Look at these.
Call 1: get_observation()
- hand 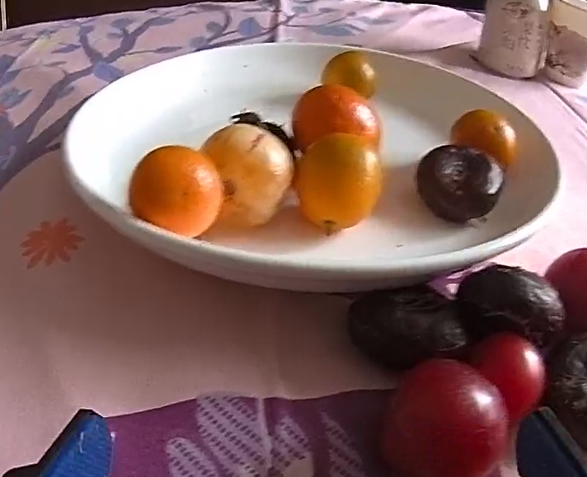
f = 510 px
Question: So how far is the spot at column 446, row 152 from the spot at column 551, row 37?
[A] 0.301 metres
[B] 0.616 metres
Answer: A

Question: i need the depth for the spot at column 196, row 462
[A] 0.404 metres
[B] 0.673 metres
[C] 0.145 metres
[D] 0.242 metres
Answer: C

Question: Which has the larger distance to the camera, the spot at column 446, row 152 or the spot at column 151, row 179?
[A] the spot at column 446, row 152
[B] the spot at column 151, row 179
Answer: A

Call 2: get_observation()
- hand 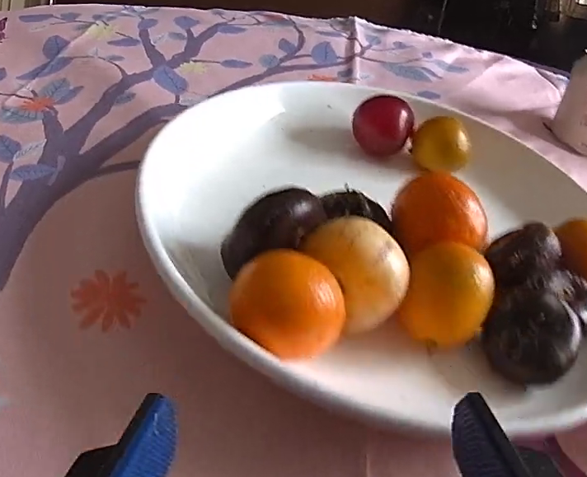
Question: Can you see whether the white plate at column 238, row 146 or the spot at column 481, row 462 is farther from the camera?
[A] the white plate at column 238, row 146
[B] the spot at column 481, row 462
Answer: A

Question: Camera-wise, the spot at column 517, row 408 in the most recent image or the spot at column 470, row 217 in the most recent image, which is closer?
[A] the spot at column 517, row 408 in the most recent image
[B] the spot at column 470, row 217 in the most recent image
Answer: A

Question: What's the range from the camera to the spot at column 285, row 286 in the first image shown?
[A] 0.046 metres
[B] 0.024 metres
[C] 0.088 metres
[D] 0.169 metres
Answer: D

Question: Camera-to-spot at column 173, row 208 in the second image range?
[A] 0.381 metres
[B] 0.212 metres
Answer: B

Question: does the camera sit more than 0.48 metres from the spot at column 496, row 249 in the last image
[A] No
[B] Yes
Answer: A

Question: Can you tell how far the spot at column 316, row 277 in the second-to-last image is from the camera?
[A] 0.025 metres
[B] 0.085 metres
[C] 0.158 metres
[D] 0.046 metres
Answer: C

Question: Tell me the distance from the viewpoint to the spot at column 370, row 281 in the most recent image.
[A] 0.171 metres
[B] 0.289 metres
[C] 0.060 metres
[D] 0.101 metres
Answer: A

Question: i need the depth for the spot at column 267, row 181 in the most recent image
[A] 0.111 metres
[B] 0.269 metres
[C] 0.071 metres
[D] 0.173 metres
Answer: B

